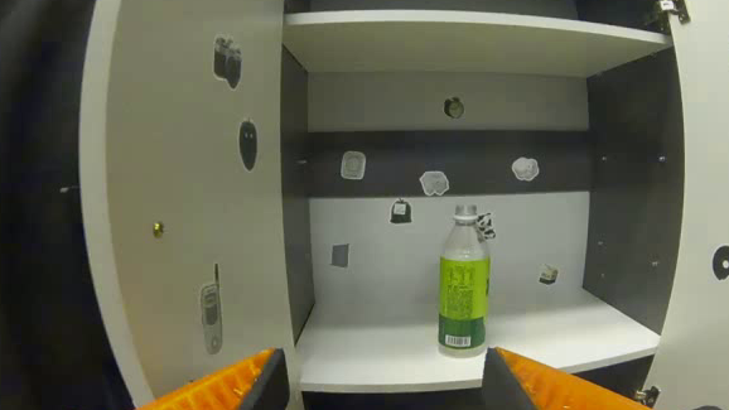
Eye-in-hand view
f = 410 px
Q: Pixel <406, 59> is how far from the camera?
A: 54.2 cm.
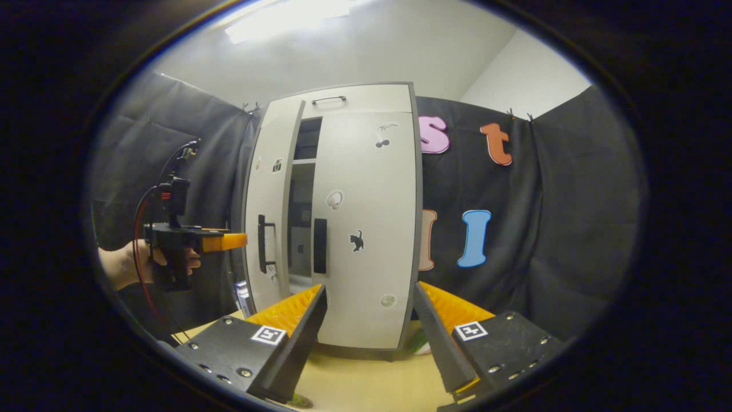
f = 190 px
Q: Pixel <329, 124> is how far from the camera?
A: 48.3 cm.
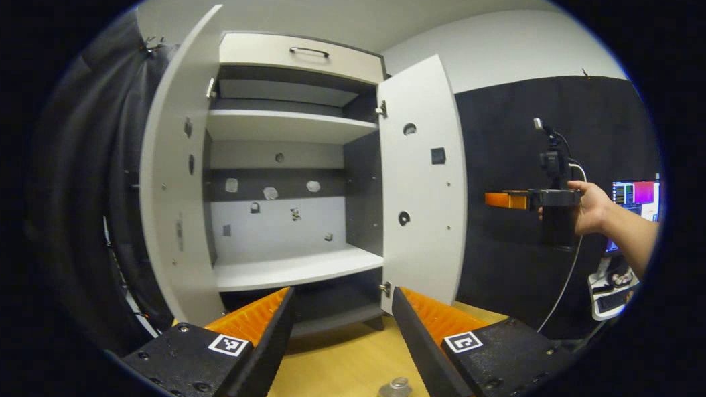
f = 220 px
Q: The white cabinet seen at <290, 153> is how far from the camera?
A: 72.0 cm.
